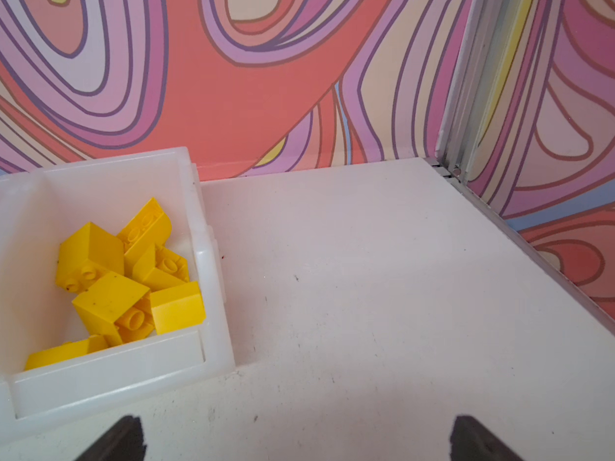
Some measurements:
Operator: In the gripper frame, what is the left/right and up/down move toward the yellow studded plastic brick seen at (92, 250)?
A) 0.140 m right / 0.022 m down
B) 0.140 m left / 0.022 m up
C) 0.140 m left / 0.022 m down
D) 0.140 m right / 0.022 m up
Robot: C) 0.140 m left / 0.022 m down
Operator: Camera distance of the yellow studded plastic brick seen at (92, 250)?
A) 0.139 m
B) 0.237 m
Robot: B) 0.237 m
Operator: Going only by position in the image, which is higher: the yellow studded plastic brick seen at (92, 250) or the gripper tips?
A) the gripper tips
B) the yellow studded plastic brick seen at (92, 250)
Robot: B) the yellow studded plastic brick seen at (92, 250)
